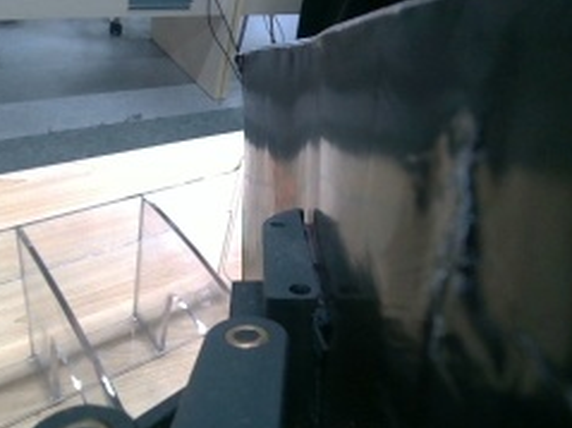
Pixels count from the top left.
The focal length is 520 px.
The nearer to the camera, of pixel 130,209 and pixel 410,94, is pixel 410,94.
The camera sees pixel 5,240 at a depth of 286mm.
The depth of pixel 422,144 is 62mm.
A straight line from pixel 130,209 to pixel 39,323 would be 90mm long.
